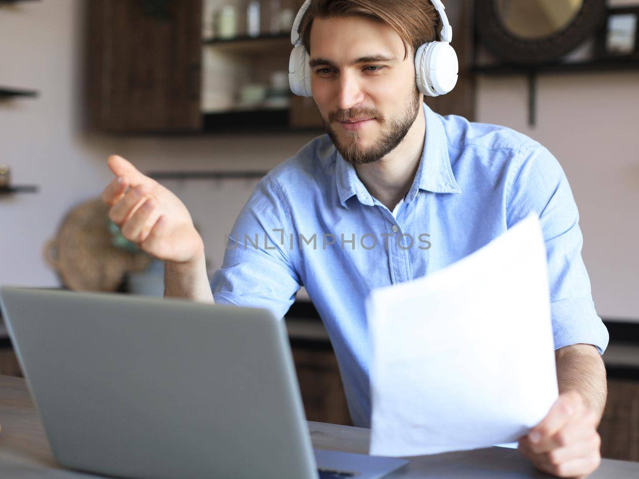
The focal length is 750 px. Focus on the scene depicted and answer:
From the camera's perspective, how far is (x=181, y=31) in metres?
3.33

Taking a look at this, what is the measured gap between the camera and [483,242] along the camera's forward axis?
1.37 metres

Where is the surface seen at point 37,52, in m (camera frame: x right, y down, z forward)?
(-1.27, -0.84, 3.37)

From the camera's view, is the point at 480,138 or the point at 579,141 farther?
the point at 579,141

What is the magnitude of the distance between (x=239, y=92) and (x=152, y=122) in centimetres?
42

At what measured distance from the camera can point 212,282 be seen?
1447mm

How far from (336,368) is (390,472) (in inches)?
75.4

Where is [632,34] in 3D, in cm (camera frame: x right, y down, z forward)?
(111, -73, 264)

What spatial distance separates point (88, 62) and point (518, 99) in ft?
6.59

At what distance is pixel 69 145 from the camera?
3.53 m

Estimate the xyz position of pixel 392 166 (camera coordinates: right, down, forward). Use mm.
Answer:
(143, -143, 1466)

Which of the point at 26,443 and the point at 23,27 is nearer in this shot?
the point at 26,443

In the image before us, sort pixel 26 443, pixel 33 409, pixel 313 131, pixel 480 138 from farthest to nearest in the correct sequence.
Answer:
pixel 313 131 > pixel 480 138 > pixel 33 409 > pixel 26 443

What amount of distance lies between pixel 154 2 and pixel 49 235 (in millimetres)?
1168

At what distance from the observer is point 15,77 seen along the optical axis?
129 inches

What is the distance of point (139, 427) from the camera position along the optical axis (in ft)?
2.54

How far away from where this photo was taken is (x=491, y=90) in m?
2.92

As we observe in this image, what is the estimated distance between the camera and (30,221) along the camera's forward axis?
3375mm

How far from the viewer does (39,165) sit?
3.39 m

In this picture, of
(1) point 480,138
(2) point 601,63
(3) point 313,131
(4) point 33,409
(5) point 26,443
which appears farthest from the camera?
(3) point 313,131

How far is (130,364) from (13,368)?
2.31 m

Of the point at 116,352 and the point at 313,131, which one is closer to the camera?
the point at 116,352

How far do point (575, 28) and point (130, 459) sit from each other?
7.93 feet
